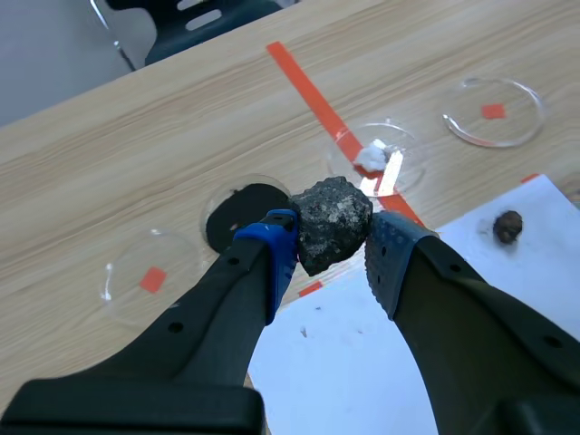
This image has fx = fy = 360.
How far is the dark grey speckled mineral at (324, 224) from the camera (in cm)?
13.3
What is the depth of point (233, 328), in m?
0.092
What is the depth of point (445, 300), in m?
0.088
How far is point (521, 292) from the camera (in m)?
0.270
